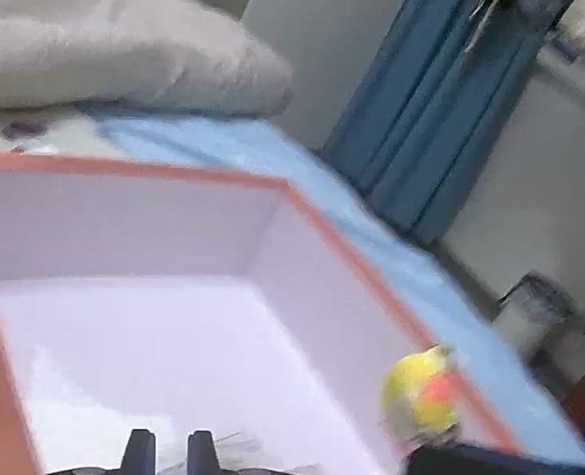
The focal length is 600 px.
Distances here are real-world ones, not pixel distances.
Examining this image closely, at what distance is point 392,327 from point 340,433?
10.0 centimetres

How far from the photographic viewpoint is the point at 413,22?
2332 mm

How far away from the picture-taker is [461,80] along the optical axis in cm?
220.7

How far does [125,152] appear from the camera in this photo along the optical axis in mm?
736

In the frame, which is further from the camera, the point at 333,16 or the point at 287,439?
the point at 333,16

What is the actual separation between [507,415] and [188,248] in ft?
1.363

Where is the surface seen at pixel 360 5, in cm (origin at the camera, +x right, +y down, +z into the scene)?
(29.1, -89.9, 220.6)

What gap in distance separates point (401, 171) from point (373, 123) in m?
0.262

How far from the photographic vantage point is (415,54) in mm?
2357

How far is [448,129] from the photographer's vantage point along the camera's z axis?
2.291 meters

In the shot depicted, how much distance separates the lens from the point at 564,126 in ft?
6.913

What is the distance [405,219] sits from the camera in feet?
8.027

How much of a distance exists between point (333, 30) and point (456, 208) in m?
0.863

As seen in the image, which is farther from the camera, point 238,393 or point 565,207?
point 565,207

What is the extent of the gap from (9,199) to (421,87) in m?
2.151

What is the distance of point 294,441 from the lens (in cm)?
45.1

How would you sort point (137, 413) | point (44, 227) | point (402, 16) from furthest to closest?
1. point (402, 16)
2. point (44, 227)
3. point (137, 413)

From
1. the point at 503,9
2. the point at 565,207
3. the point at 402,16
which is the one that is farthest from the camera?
the point at 402,16

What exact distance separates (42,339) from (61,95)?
0.404 m

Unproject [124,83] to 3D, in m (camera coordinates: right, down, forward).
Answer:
(-0.222, -0.215, 0.777)

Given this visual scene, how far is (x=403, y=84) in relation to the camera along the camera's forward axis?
242.6cm

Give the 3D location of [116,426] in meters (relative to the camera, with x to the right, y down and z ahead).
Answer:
(-0.118, 0.129, 0.381)

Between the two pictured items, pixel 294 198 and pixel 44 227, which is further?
pixel 294 198
